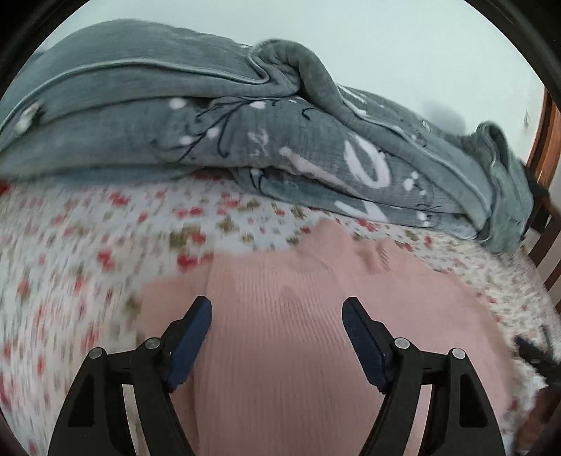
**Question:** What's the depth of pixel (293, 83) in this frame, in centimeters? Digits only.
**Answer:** 25.6

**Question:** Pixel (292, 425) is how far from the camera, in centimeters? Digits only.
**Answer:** 9.3

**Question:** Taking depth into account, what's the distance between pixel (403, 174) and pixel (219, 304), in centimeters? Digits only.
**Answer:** 32.5

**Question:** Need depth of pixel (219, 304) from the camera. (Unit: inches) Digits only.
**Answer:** 6.0

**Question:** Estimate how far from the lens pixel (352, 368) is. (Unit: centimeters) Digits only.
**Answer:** 12.7

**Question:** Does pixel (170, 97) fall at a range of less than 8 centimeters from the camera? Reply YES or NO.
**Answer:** NO

